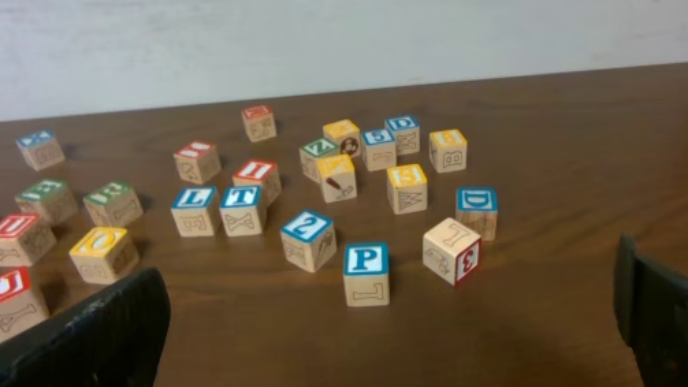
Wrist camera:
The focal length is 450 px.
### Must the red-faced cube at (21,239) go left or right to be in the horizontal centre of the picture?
right

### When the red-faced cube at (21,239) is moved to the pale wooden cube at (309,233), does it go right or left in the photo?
right

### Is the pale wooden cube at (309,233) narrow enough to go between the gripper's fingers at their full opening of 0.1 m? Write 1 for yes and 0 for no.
1

